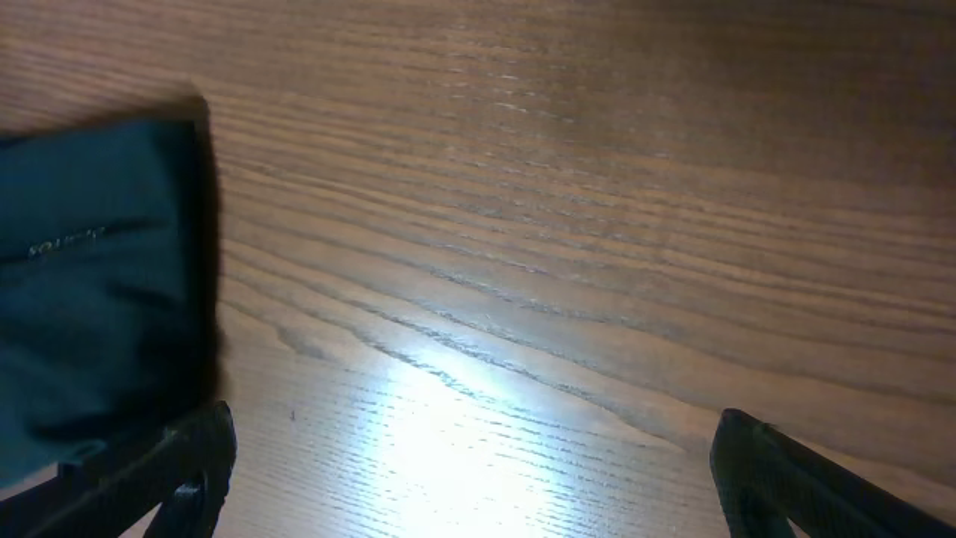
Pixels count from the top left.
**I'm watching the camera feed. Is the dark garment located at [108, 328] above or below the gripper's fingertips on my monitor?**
above

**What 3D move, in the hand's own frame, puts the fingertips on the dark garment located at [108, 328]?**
left: 7.8 in, down: 2.6 in and forward: 5.9 in

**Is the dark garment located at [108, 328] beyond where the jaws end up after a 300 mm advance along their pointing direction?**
no

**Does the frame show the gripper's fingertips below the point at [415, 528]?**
no

